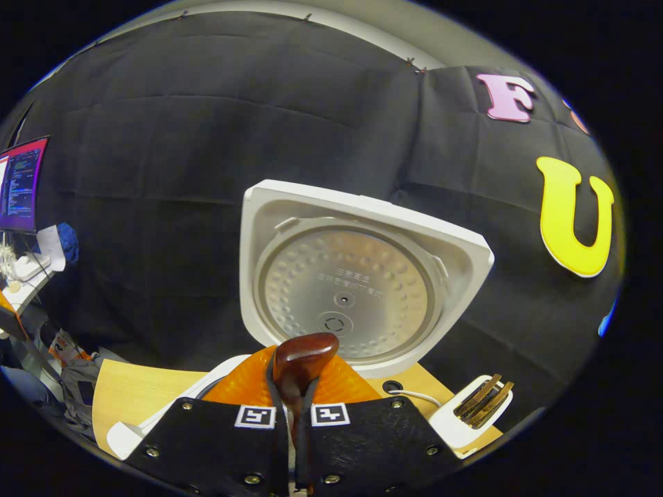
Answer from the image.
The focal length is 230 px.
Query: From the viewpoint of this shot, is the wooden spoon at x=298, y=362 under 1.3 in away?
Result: No.
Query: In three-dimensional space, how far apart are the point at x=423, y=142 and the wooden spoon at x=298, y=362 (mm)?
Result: 779 mm.
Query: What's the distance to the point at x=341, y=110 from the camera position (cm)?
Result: 72.8 cm.
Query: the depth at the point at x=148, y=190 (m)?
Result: 0.538 m.
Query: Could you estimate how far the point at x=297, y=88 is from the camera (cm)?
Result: 61.5 cm.
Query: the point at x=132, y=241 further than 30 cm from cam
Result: Yes.
